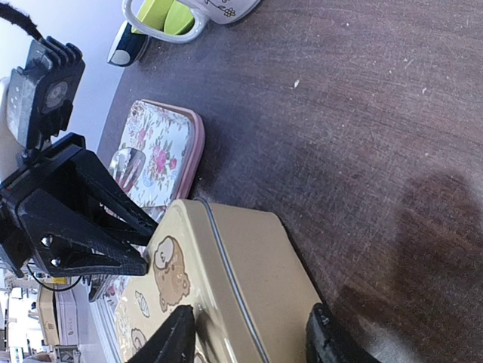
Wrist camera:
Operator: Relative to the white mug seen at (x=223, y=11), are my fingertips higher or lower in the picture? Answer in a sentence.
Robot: In the picture, the fingertips appear lower than the white mug seen at (x=223, y=11).
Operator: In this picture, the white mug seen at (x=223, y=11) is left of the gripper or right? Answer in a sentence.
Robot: With respect to the fingers, the white mug seen at (x=223, y=11) is located on the left.
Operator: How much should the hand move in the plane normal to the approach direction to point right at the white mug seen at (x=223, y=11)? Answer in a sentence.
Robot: The sideways and vertical offset from the gripper's axis to the white mug seen at (x=223, y=11) is 2.2 cm to the left and 14.9 cm up.
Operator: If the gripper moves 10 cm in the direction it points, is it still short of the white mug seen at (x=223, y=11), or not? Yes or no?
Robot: Yes.
